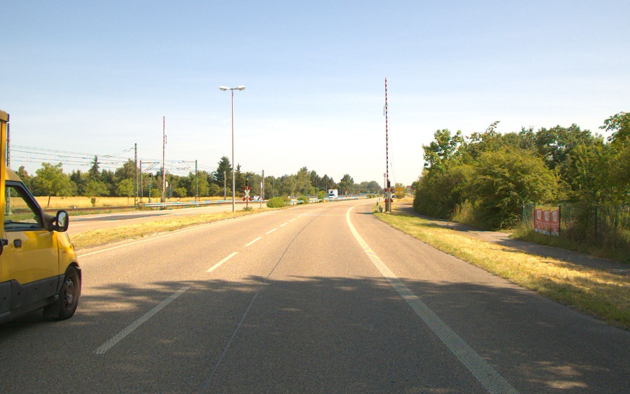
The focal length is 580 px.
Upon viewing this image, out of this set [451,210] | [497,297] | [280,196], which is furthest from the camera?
[280,196]

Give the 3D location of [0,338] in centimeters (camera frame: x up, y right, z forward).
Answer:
(-142, -332, 611)

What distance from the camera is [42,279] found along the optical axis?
6.38 m

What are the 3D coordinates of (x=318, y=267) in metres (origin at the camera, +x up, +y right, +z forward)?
(-1.44, 0.08, 12.32)

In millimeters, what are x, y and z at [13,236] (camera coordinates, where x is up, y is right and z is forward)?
(-363, -2879, 5511)

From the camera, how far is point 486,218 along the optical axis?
34.6 metres

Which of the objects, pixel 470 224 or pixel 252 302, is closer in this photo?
pixel 252 302

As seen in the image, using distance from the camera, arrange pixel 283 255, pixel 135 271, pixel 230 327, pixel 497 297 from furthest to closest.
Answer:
pixel 283 255, pixel 135 271, pixel 497 297, pixel 230 327

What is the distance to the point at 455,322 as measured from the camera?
7029 millimetres

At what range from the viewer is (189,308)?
305 inches

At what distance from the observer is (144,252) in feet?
49.8

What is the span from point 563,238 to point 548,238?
1.19 m

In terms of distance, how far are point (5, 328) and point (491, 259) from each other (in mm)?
10883

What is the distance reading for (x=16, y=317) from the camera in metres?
5.66

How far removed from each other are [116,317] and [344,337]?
2961mm

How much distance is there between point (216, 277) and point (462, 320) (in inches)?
198

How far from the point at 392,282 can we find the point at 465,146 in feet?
152

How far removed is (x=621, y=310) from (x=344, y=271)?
5.43 metres

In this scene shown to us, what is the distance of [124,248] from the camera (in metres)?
16.2

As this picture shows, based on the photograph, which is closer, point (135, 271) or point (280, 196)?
point (135, 271)

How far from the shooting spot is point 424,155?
48.7 m

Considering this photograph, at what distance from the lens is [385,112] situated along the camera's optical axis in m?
53.4

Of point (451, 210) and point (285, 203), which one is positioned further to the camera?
point (285, 203)
